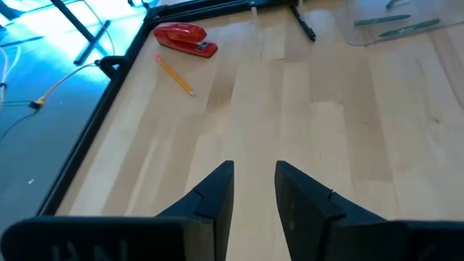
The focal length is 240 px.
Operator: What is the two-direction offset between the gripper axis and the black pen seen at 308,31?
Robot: 13.6 cm to the right / 8.6 cm up
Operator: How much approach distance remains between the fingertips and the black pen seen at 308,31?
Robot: Around 40.8 cm
